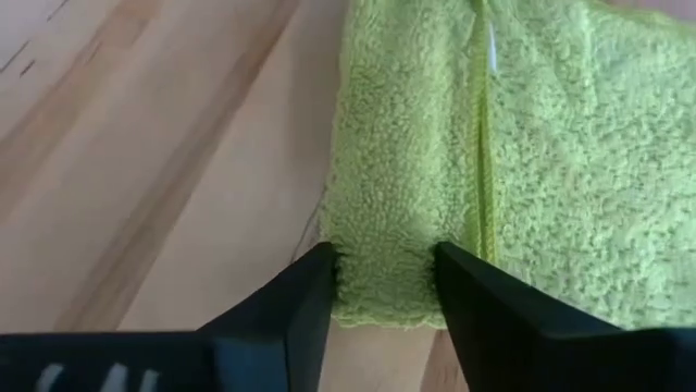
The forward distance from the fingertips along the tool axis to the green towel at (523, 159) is 2 centimetres.
